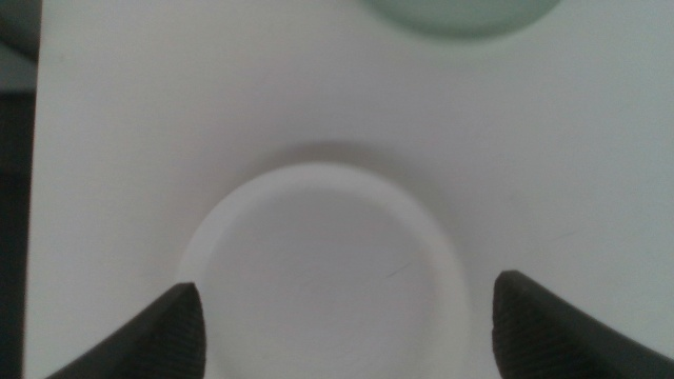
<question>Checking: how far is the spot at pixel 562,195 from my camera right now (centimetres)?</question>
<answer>32 centimetres from the camera.</answer>
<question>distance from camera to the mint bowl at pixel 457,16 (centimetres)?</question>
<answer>That's 34 centimetres.</answer>
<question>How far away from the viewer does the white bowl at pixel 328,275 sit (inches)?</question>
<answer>It's roughly 13 inches from the lens.</answer>
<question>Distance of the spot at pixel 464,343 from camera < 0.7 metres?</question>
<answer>Yes</answer>
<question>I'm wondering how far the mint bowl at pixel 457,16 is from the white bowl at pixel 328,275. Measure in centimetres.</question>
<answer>Roughly 21 centimetres.</answer>
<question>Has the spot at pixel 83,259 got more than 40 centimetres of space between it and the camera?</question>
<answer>No</answer>
